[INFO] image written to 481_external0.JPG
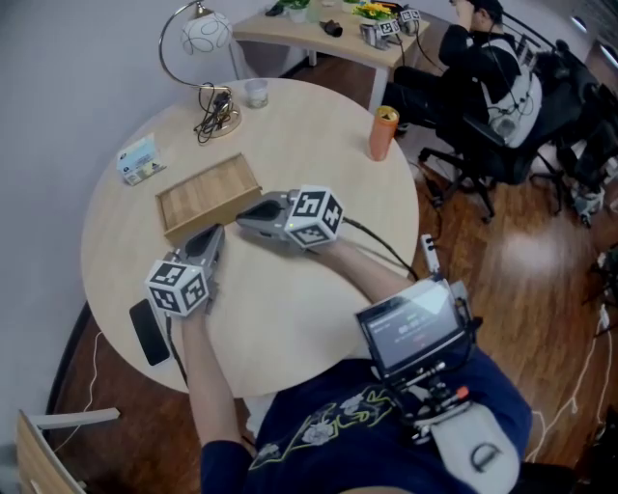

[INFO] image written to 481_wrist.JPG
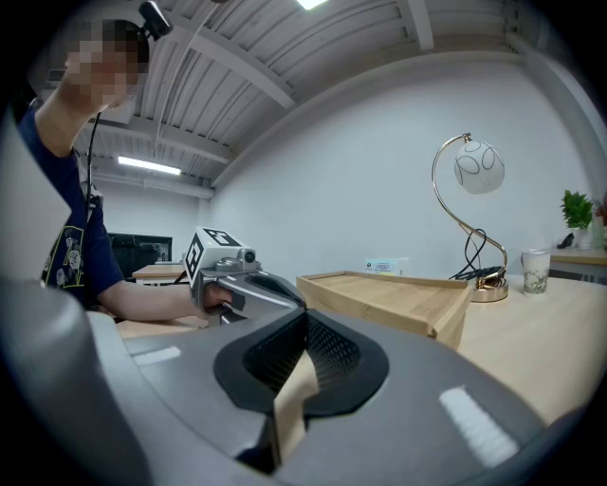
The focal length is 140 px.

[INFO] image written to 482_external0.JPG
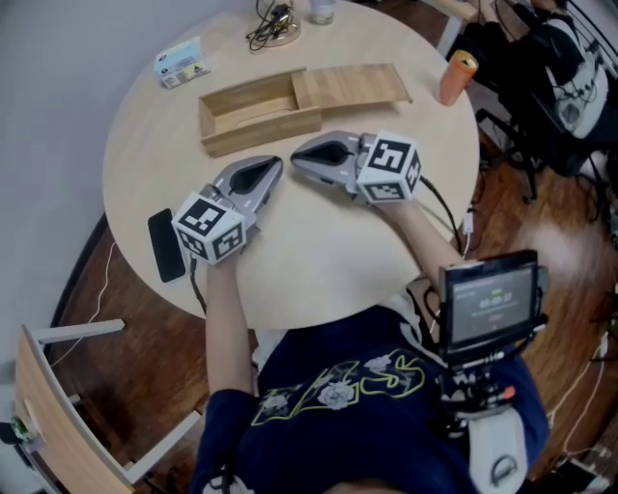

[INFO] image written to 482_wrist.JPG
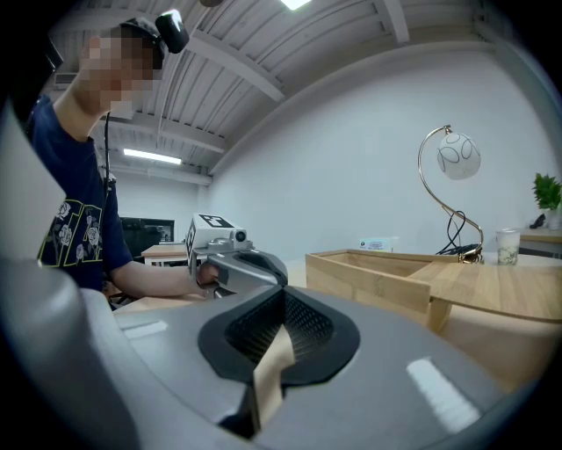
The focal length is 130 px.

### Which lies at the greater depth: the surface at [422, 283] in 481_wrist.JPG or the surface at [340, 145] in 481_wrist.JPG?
the surface at [340, 145] in 481_wrist.JPG

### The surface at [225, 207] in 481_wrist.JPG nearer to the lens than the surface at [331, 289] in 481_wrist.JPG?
no

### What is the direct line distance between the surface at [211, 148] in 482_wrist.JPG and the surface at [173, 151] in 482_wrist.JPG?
1.37 m

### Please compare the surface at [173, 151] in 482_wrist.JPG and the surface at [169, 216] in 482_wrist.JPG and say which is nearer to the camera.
the surface at [173, 151] in 482_wrist.JPG

